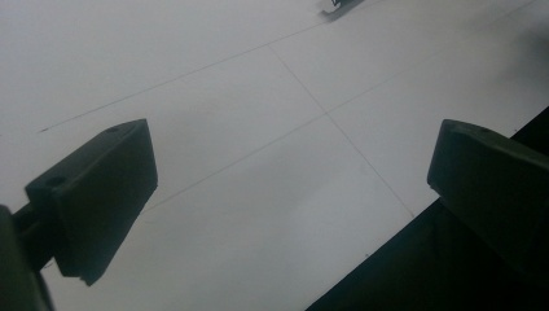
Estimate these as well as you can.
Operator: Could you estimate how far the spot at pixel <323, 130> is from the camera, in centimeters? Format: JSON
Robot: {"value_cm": 23.3}
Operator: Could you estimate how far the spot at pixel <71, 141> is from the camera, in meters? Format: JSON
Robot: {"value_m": 0.197}
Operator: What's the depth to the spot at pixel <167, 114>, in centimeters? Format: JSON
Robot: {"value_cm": 21.9}
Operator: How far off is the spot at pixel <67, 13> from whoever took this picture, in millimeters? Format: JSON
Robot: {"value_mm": 254}
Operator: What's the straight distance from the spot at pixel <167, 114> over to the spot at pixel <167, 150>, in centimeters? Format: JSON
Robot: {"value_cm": 3.2}
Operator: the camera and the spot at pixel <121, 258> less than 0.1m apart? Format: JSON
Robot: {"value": false}
